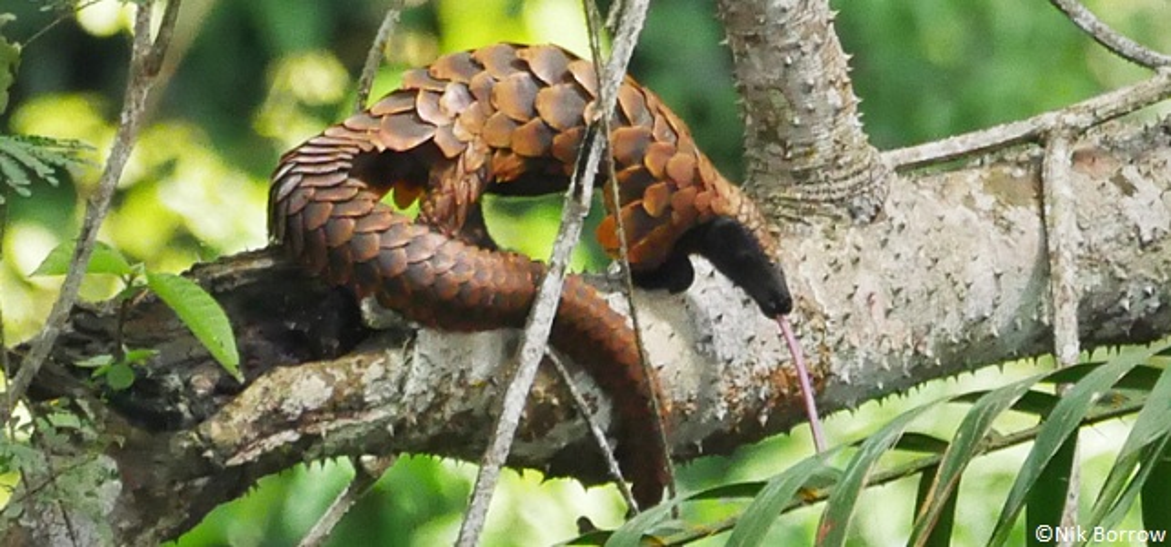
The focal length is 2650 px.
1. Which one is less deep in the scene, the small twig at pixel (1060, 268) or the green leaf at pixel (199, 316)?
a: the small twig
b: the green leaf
b
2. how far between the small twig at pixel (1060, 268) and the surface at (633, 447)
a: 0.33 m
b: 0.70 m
a
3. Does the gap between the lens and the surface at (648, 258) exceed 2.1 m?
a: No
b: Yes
a
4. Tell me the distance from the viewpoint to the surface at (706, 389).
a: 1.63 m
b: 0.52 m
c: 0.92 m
a
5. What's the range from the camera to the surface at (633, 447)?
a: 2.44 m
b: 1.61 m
b
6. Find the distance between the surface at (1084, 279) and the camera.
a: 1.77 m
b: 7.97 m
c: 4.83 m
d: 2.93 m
a
